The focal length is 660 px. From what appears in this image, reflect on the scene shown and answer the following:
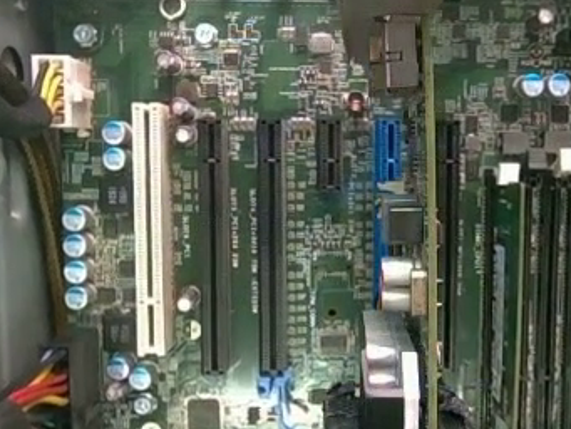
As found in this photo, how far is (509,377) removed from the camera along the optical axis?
23.4 centimetres

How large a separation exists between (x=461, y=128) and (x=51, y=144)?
0.142 meters

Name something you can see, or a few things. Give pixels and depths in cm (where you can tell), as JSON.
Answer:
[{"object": "gpu", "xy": [392, 304]}, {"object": "motherboard", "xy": [280, 237], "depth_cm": 23.7}]

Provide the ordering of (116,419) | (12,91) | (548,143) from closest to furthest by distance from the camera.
(12,91) < (548,143) < (116,419)

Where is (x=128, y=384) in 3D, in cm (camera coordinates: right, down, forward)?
(-5.5, 6.0, 24.1)

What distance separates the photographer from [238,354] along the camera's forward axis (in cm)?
24.2

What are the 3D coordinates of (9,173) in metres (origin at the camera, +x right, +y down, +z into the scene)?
(-0.088, -0.013, 0.222)

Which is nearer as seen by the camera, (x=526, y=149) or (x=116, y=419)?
(x=526, y=149)

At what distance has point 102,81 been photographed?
0.782ft

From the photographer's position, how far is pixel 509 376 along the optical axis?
0.768ft

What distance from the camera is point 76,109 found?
0.222 metres

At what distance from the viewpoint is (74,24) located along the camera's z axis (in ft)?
0.779

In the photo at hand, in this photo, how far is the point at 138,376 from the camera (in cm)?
23.8

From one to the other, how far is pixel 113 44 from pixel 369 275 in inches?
4.78

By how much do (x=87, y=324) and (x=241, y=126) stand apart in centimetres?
8.9

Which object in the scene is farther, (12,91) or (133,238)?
(133,238)

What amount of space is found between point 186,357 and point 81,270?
4.8 cm

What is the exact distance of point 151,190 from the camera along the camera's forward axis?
0.230m
